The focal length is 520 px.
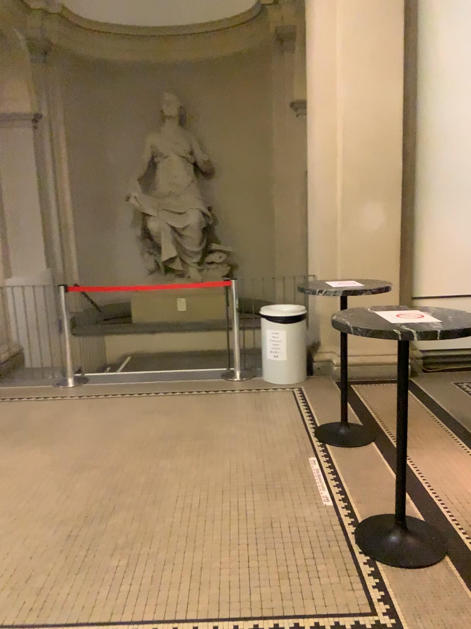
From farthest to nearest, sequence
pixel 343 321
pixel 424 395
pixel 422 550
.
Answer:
pixel 424 395 > pixel 422 550 > pixel 343 321

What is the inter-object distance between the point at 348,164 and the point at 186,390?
2605 millimetres

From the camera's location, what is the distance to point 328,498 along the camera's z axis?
9.61 ft

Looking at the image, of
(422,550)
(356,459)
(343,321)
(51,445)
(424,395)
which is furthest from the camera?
(424,395)

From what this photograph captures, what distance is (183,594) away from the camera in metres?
2.24

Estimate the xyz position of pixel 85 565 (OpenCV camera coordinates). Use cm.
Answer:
(-70, 121, 246)

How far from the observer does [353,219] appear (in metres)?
4.98

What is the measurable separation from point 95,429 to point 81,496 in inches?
40.5

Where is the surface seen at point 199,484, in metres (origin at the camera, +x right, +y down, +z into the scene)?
(-0.22, 1.07, 3.18)

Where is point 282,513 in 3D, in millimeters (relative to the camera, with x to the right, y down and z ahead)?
(257, 1107, 2816)

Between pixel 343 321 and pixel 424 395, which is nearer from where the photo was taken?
pixel 343 321

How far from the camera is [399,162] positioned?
4906 mm

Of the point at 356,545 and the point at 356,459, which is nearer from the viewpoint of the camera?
the point at 356,545

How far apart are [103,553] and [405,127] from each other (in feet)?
14.2

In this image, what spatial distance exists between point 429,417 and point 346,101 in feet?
9.43

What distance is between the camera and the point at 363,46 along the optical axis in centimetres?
470

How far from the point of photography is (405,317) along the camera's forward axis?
7.52ft

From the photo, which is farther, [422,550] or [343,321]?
[422,550]

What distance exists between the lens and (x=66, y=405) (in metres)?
4.64

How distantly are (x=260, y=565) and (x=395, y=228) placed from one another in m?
3.51

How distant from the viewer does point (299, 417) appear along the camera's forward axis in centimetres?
417

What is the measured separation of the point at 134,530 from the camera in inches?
107

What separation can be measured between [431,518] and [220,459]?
1.37m
